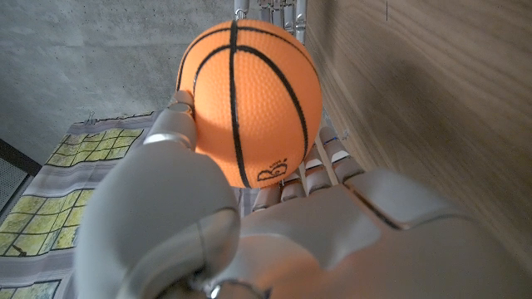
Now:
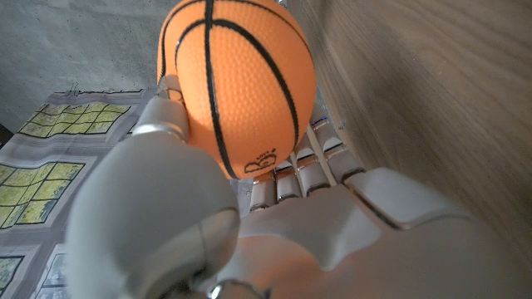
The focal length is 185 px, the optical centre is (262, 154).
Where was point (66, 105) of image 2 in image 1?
[86, 134]
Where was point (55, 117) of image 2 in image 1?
[76, 146]
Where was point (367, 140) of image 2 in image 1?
[370, 150]
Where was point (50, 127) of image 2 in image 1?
[73, 156]
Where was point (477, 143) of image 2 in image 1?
[466, 154]
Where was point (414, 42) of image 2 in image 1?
[403, 62]
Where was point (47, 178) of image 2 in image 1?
[75, 205]
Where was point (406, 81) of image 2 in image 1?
[399, 97]
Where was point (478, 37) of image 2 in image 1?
[457, 61]
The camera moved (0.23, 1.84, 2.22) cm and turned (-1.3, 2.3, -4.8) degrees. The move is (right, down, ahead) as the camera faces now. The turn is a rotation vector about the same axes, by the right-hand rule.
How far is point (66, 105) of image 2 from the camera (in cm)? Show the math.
In image 1: (86, 134)
Lens distortion: small
Corrected for the turn = (86, 134) rotated by (1.3, -2.3, 4.8) degrees = (73, 113)
Disparity in y = 113 − 105 = 8 px, too small to triangulate
Depth by eye ≈ 70.6 cm
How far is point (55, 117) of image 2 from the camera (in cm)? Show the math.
In image 1: (76, 146)
Lens distortion: small
Corrected for the turn = (76, 146) rotated by (1.3, -2.3, 4.8) degrees = (62, 125)
Disparity in y = 125 − 117 = 8 px, too small to triangulate
Depth by eye ≈ 66.5 cm
